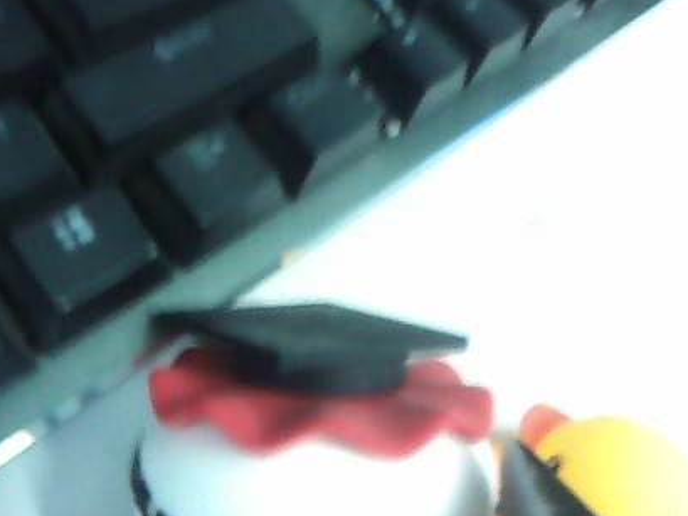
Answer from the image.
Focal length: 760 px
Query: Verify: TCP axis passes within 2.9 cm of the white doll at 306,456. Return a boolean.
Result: true
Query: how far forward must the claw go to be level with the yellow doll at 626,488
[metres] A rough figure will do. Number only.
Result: 0.01
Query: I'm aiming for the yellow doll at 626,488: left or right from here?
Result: right
